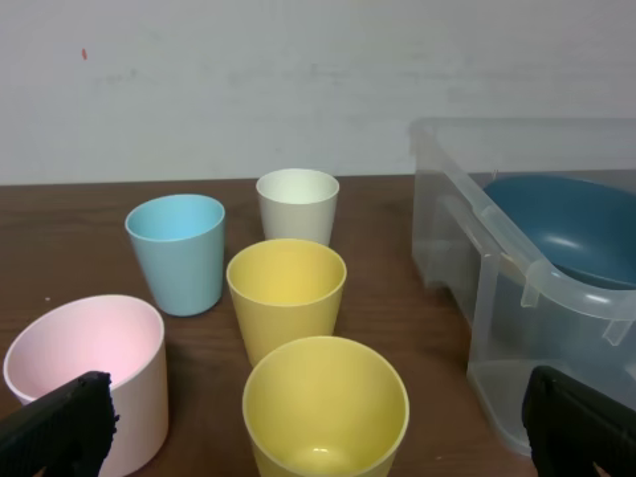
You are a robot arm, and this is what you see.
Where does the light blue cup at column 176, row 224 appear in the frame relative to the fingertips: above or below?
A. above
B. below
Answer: A
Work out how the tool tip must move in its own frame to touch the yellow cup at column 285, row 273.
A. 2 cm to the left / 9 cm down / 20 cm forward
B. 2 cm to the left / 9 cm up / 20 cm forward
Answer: A
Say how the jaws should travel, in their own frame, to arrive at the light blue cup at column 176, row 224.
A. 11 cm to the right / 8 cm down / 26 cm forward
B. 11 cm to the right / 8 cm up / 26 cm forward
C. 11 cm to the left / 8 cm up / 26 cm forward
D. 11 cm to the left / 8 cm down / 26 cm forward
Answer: D
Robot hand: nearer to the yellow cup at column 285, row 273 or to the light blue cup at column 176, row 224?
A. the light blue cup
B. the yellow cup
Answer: B
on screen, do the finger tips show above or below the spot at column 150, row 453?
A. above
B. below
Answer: A
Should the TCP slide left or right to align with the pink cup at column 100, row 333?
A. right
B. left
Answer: B
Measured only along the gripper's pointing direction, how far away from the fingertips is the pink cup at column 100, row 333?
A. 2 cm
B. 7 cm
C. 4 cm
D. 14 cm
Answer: D
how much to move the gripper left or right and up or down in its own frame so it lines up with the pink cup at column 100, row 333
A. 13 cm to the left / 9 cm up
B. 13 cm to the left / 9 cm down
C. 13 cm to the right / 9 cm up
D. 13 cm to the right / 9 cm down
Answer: B
